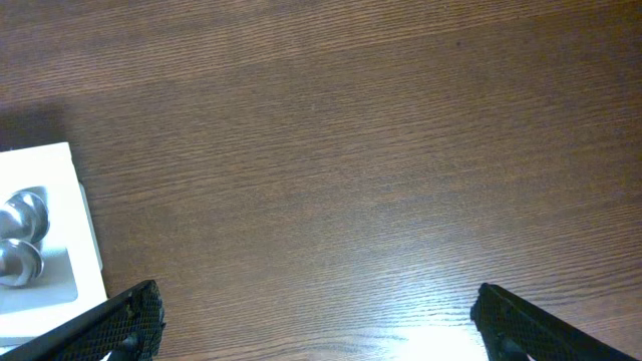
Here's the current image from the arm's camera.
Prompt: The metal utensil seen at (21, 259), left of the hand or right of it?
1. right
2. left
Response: 2

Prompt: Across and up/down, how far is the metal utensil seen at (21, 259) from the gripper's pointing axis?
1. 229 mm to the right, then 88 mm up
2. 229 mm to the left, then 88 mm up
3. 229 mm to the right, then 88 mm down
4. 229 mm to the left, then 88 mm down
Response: 4

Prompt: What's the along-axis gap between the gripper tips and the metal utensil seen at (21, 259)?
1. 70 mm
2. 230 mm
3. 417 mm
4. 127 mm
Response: 4

